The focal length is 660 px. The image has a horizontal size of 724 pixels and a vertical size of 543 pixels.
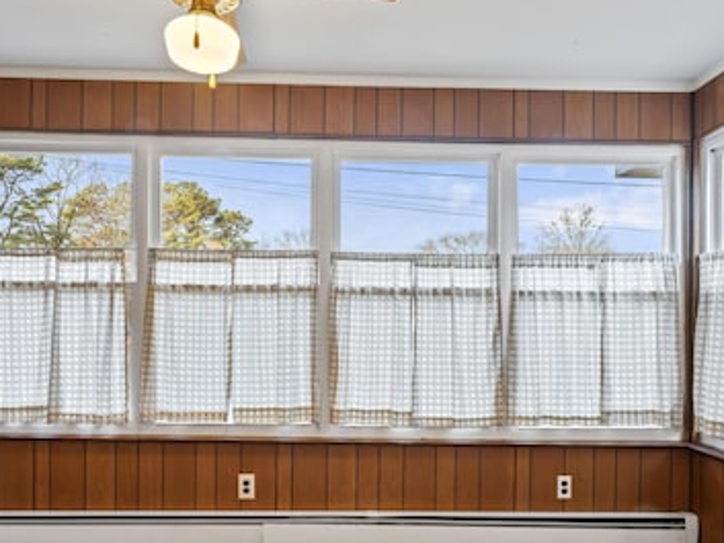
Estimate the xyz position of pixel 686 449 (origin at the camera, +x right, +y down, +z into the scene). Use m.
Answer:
(1.72, 0.95, 3.46)

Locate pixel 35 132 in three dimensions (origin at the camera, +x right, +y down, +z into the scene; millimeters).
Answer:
(-1716, -723, 3535)

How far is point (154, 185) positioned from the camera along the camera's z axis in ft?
11.7

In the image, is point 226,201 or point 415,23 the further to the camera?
point 226,201

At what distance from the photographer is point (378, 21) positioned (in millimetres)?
2949

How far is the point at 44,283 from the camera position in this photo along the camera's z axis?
11.2 ft

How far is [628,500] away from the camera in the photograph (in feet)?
11.3

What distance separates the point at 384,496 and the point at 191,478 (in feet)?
3.36

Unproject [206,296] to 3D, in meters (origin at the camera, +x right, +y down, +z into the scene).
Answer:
(-0.82, 0.14, 3.46)

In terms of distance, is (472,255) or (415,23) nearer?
(415,23)

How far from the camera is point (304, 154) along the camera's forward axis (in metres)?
3.61

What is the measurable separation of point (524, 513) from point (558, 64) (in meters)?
2.31

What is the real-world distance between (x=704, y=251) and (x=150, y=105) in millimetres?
2998

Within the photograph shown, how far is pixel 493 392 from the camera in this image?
3.47 m

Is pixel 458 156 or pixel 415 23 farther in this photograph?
pixel 458 156

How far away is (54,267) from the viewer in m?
3.43

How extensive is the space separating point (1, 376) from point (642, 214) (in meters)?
3.52

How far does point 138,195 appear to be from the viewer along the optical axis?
3.55 meters

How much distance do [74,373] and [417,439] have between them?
1826mm

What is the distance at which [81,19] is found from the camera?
116 inches

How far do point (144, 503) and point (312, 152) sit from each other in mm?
2063
